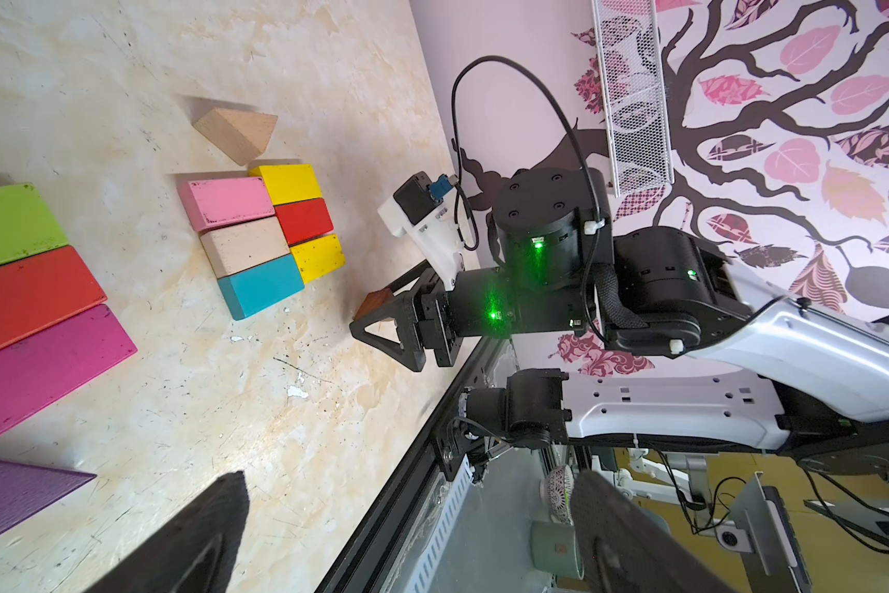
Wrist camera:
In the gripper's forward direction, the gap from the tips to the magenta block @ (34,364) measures 6.2 centimetres.
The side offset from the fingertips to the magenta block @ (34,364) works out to 16.4 centimetres left.
